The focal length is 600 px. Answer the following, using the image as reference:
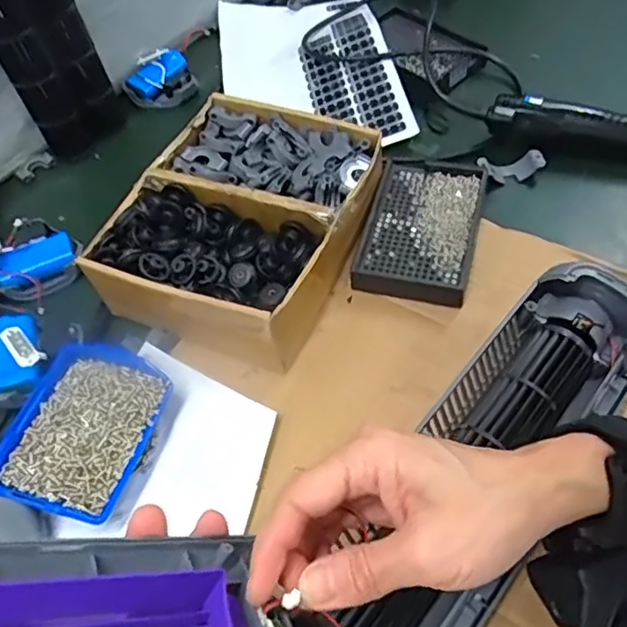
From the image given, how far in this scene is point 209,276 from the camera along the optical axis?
0.453 meters

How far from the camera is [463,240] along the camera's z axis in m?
0.473

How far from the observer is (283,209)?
0.446m

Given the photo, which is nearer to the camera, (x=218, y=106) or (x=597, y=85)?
(x=218, y=106)

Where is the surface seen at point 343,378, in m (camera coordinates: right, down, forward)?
(0.022, 0.047, 0.432)

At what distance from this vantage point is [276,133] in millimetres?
495

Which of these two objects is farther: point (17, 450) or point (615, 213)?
point (615, 213)

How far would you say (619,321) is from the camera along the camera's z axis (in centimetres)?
38.9

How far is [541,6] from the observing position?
86.9 centimetres

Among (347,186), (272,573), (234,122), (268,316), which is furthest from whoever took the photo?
(234,122)

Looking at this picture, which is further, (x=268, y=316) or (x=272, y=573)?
(x=268, y=316)

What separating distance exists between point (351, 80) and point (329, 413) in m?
0.367

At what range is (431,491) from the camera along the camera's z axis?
24.2cm

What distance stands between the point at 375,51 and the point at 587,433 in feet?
1.584

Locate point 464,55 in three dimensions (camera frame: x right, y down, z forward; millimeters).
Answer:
(157, -268, 614)

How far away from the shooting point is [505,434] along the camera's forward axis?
14.12 inches

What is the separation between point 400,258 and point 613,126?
230 mm

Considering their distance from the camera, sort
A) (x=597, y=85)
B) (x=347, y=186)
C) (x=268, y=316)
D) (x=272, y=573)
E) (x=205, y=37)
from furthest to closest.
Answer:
1. (x=597, y=85)
2. (x=205, y=37)
3. (x=347, y=186)
4. (x=268, y=316)
5. (x=272, y=573)

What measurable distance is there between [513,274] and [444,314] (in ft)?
0.223

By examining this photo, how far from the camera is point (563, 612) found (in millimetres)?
279

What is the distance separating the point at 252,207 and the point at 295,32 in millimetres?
335

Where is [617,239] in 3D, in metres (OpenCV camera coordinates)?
(0.245, -0.059, 0.477)

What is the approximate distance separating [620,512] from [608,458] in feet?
0.086
